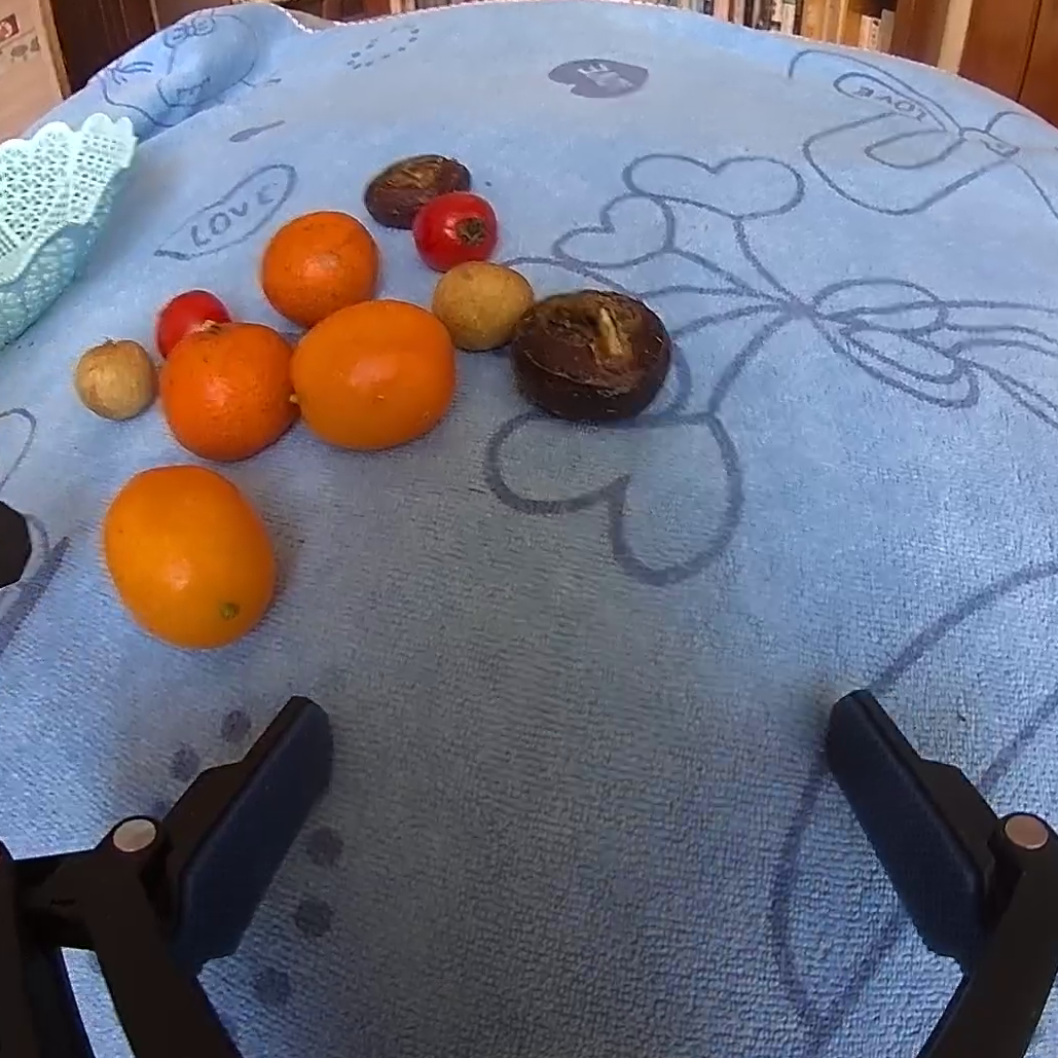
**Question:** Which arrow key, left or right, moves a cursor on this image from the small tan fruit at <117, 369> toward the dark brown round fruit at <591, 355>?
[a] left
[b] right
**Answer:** [b]

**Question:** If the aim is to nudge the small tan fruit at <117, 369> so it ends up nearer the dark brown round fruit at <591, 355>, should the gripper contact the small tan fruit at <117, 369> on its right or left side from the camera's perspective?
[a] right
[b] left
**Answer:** [b]

